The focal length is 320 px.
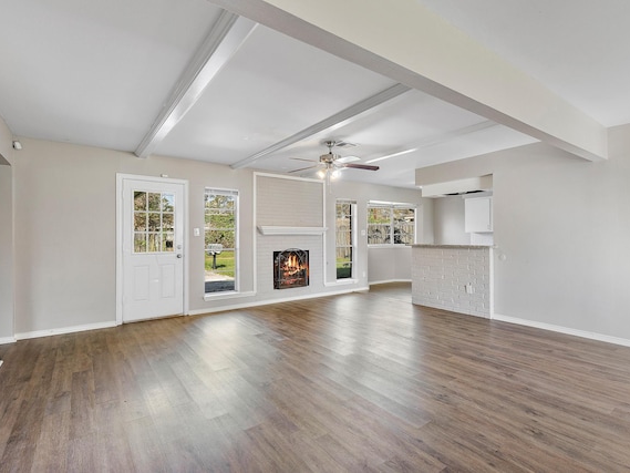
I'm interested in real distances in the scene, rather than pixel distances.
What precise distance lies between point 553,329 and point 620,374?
1430 millimetres

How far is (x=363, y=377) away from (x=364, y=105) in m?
2.47

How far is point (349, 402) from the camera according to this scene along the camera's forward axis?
7.96 ft

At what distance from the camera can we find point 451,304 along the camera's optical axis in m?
5.39

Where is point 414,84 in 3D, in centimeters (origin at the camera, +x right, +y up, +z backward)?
(62, 94, -200)

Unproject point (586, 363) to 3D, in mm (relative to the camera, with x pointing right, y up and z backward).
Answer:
(2664, -1251, -3140)

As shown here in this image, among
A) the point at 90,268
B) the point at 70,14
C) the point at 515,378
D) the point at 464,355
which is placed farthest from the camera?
the point at 90,268

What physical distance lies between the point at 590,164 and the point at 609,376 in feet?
8.23

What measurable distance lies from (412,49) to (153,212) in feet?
14.7

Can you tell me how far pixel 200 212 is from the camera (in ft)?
17.8

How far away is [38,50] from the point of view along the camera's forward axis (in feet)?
7.30

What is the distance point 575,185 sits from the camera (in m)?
4.07

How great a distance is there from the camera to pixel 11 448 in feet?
6.43

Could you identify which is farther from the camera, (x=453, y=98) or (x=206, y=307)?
(x=206, y=307)

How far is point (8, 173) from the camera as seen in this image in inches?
158

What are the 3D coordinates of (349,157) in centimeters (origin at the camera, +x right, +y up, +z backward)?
(50, 113, -463)

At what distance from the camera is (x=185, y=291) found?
5234 mm

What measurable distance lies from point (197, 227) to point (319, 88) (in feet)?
11.5

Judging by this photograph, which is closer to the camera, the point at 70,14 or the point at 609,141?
the point at 70,14

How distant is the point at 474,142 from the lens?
4.36 metres

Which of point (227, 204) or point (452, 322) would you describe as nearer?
point (452, 322)

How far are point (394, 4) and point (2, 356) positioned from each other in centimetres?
486

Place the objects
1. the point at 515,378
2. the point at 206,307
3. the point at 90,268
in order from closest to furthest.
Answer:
1. the point at 515,378
2. the point at 90,268
3. the point at 206,307
